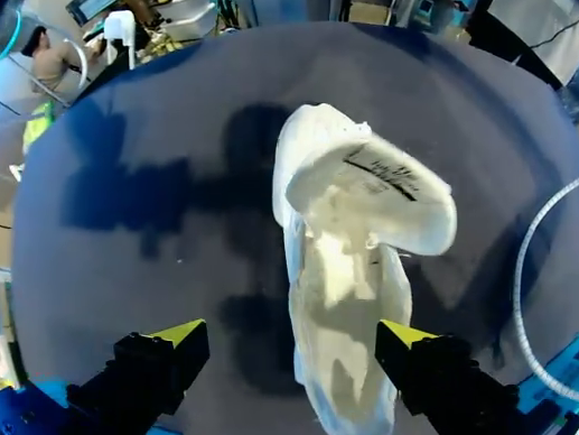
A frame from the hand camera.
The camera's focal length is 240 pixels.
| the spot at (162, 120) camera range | 292 millimeters |
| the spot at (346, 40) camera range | 300 millimeters |
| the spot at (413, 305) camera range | 210 millimeters |
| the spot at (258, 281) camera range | 232 millimeters |
